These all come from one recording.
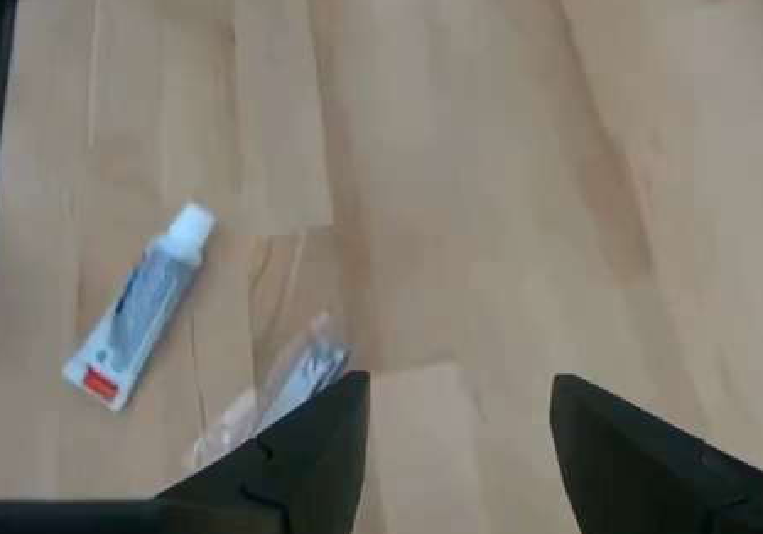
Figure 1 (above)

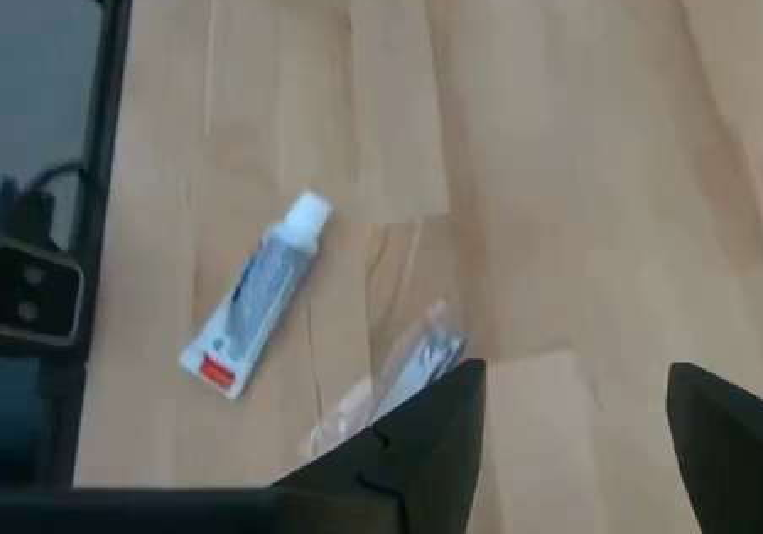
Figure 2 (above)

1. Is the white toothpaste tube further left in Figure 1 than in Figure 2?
yes
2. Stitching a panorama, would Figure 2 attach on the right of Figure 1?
no
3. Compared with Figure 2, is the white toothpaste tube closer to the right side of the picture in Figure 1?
no
